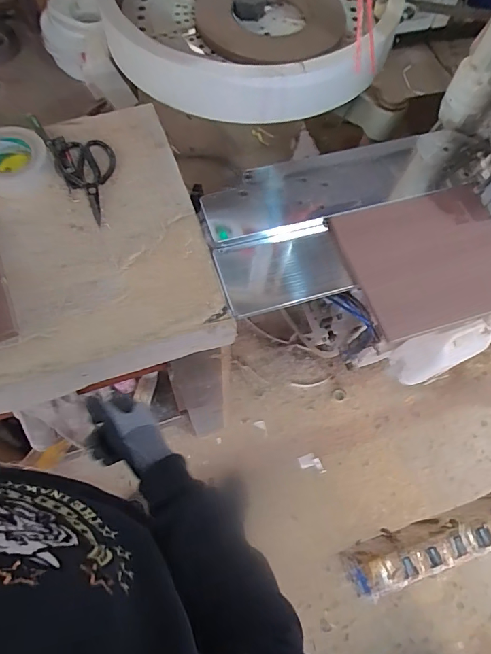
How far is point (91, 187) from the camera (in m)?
0.782
